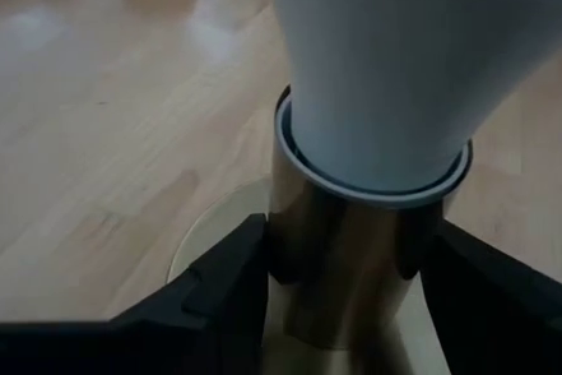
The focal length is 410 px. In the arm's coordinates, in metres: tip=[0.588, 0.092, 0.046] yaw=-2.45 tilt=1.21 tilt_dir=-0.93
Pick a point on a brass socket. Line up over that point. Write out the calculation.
Brass socket: pixel (349, 246)
Where the gripper would land: (329, 286)
Gap right in the image ≈ -0.005 m, ignoring height (the point only appears right of the landing spot because of the viewpoint)
Gap up in the image ≈ -0.022 m, ignoring height (the point only appears above the landing spot because of the viewpoint)
Image right, in the arm's axes = (cos(yaw), sin(yaw)) = (cos(-2.45), sin(-2.45)) = (-0.770, -0.638)
Image up, in the arm's axes = (-sin(yaw), cos(yaw)) = (0.638, -0.770)
Move = gap right × image right + gap up × image up = -0.005 × (-0.770, -0.638) + (-0.022) × (0.638, -0.770) = (-0.010, 0.020) m
New position = tip + move = (0.588, 0.092) + (-0.010, 0.020) = (0.578, 0.112) m
Distance to move = √((-0.010)² + 0.020²) = 0.022 m
Lined up before the move (within 0.02 m)? 0.022 ≥ 0.02, so no
